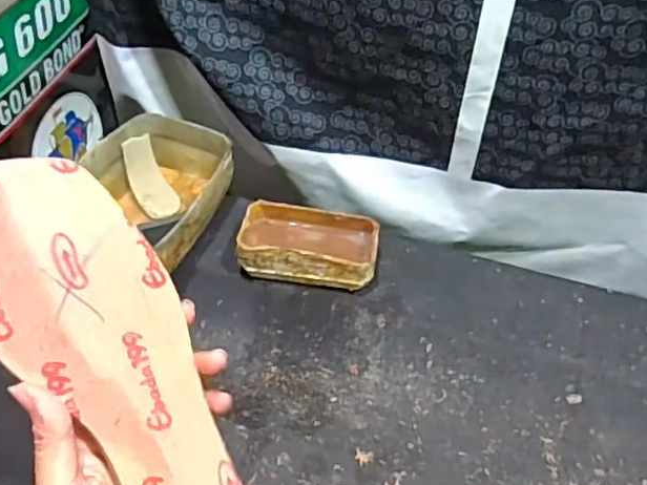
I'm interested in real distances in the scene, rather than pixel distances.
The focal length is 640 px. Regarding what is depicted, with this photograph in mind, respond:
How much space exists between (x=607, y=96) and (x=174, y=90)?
0.555 metres

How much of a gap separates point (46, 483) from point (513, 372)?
1.350ft

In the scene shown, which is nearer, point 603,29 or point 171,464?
point 171,464

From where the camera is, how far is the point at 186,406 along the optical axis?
30.9 cm

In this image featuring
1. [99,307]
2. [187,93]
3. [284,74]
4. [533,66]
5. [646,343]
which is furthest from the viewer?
[187,93]

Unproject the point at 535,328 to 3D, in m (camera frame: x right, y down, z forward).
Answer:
(0.190, 0.077, 0.584)

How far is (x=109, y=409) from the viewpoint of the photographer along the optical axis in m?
0.285

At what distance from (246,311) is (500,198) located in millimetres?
368

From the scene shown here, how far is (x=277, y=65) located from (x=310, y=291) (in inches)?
12.34

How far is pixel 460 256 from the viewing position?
64.4 cm

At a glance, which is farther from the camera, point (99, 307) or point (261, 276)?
point (261, 276)

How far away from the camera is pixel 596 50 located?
2.099 feet

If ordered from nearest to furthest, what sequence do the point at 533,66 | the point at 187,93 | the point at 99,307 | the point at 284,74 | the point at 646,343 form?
the point at 99,307 → the point at 646,343 → the point at 533,66 → the point at 284,74 → the point at 187,93

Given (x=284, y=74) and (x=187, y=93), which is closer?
(x=284, y=74)

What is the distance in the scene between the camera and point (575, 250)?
870mm

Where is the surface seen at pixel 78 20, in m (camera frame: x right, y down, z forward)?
(-0.210, -0.189, 0.547)

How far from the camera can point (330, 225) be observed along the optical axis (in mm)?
628

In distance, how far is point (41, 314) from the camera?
0.278 meters

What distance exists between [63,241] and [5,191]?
33mm

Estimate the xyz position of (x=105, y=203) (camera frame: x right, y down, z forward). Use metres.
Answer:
(-0.104, -0.019, 0.306)

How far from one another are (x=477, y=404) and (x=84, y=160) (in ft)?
1.392

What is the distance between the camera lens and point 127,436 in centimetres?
28.7

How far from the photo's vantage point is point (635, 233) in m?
0.841
